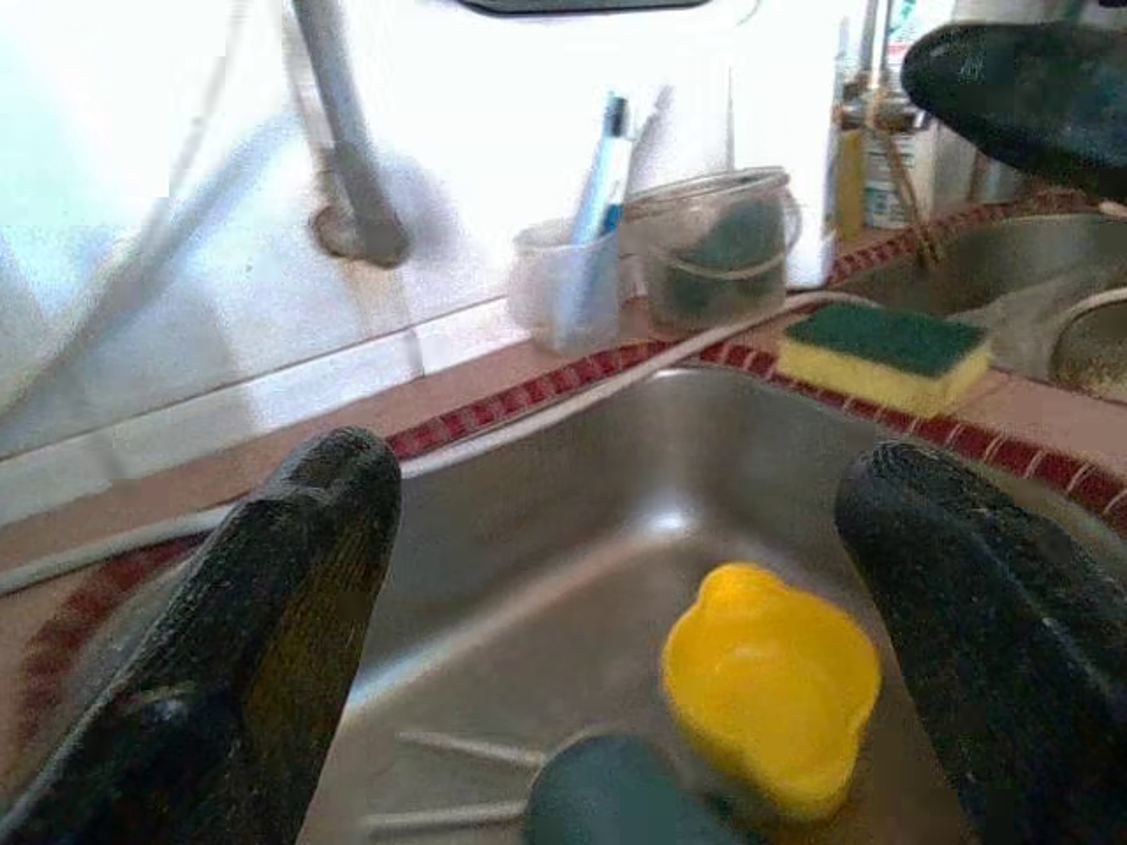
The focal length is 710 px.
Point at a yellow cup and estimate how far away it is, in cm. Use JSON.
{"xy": [770, 683], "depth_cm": 36.2}
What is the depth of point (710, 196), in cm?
44.4
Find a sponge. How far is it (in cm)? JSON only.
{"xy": [881, 352], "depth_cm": 38.5}
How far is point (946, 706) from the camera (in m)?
0.077
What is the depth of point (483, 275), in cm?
48.6
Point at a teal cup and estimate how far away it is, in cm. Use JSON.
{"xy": [608, 801], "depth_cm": 30.0}
